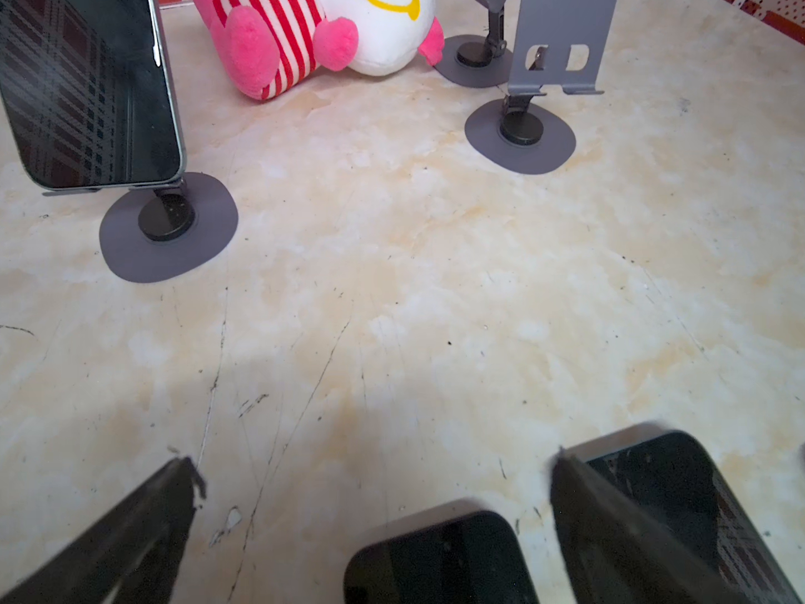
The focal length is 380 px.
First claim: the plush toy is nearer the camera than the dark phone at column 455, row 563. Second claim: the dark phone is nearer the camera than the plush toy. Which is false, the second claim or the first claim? the first claim
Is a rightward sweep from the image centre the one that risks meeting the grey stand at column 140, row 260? no
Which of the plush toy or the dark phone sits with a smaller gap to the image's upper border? the plush toy
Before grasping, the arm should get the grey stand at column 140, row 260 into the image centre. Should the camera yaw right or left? left
